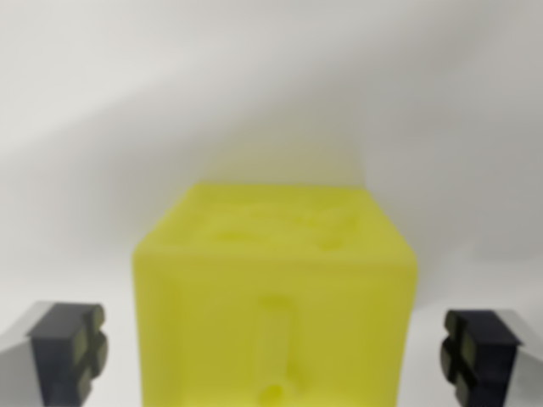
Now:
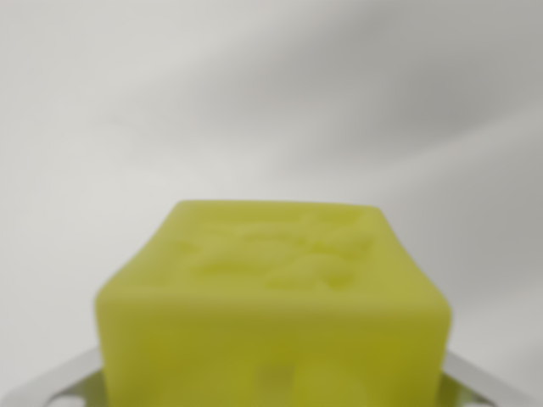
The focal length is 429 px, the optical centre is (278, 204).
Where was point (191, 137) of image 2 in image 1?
[94, 206]
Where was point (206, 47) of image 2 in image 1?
[115, 17]
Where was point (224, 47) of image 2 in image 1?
[154, 19]
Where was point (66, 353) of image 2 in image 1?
out of view
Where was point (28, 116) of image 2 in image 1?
out of view
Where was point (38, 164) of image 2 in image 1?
out of view
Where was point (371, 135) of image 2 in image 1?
[464, 201]
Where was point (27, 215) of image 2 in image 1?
out of view
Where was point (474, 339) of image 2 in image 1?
out of view
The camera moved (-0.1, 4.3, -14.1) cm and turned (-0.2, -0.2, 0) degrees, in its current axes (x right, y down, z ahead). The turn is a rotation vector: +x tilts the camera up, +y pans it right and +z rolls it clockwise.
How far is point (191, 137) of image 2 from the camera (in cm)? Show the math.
Same point in image 1: (94, 206)
Lens distortion: small
Corrected for the turn = (94, 206) rotated by (0.2, 0.2, 0) degrees = (96, 205)
Shift in x = 96 - 191 = -95 px
Pixels from centre = 96 - 278 = -182 px
Depth = (focal length * move right - pixels from centre * move ahead) / shift = (429 * (-0.1) - (-182) * (-14.1)) / (-95) = (-42.9 - 2566.2) / (-95) = -2609.1 / (-95) = 27.5 cm
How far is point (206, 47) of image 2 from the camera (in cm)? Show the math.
Same point in image 1: (115, 17)
Lens distortion: small
Corrected for the turn = (115, 17) rotated by (0.2, 0.2, 0) degrees = (116, 15)
Shift in x = 116 - 206 = -90 px
Pixels from centre = 116 - 278 = -162 px
Depth = (focal length * move right - pixels from centre * move ahead) / shift = (429 * (-0.1) - (-162) * (-14.1)) / (-90) = (-42.9 - 2284.2) / (-90) = -2327.1 / (-90) = 25.9 cm
